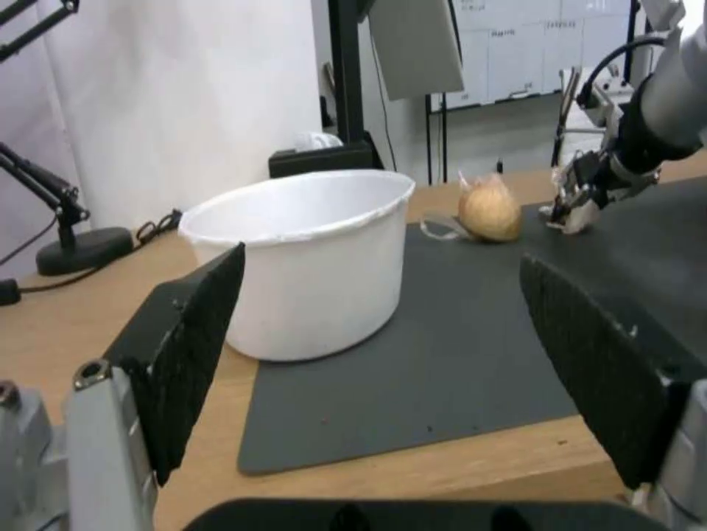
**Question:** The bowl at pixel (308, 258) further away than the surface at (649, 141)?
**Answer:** No.

